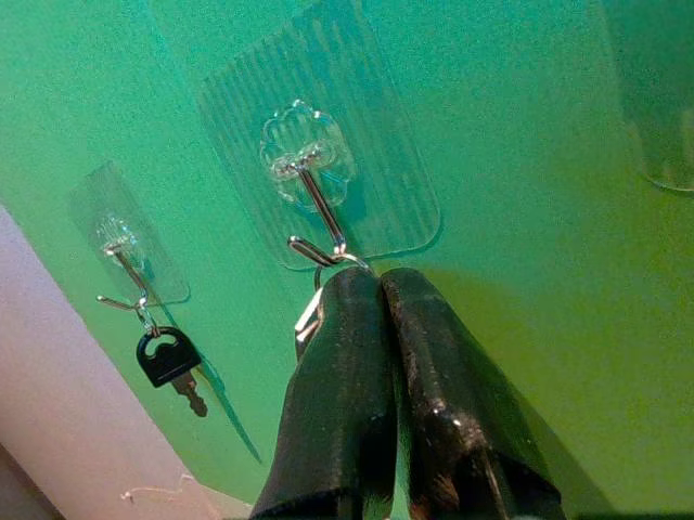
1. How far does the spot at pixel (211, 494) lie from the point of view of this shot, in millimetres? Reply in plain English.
Maybe 265 mm.
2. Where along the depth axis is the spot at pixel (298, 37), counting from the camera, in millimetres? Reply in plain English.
Around 91 mm.
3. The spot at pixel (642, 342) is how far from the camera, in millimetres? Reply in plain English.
87 mm or so.
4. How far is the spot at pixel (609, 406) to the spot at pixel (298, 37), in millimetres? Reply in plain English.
My estimate is 105 mm.
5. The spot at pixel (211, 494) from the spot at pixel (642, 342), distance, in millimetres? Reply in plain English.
Best guess: 260 mm.
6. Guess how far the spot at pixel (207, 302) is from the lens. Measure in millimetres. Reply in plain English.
Approximately 157 mm.
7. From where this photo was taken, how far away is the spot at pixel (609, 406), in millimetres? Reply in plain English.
The depth is 97 mm.
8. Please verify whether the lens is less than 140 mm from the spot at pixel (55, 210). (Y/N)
N
